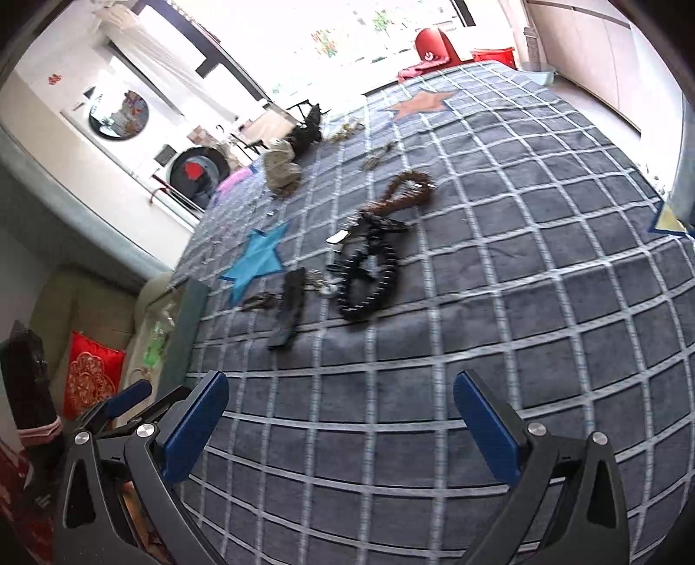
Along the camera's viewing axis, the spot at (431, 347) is 0.153 metres out.
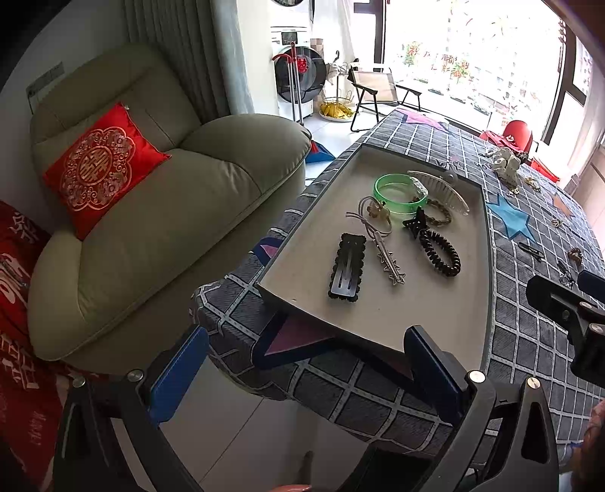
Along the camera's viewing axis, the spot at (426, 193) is 0.270 metres out.
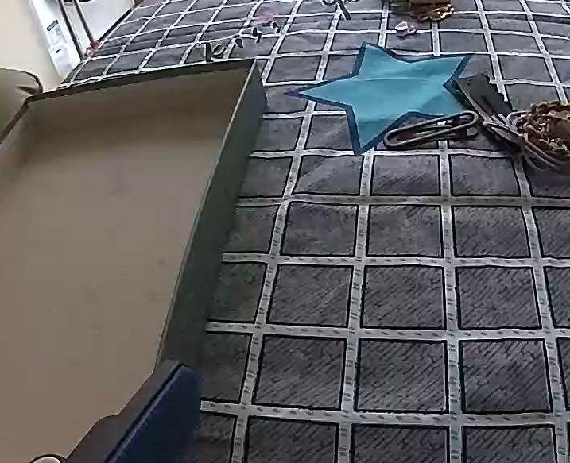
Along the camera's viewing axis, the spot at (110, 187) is 0.306 metres out.
